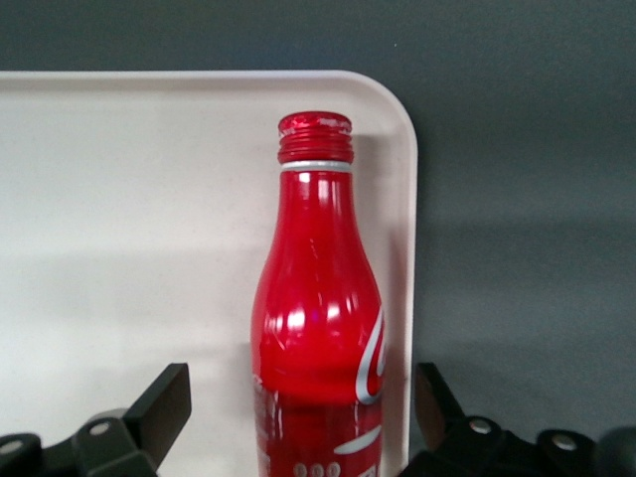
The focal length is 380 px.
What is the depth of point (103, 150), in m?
0.177
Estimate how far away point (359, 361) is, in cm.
13.5
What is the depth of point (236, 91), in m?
0.173
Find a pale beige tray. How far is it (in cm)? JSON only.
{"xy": [130, 198], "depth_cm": 17.8}
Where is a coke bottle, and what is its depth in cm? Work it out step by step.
Position in the image: (318, 299)
Edge pixels: (255, 294), (380, 294)
Apparent size = 380 - 255 = 125 px
Real size ≈ 4.8 cm
Distance from the camera = focal length · real size / apparent size = 380 · 4.8 / 125 = 14.6 cm
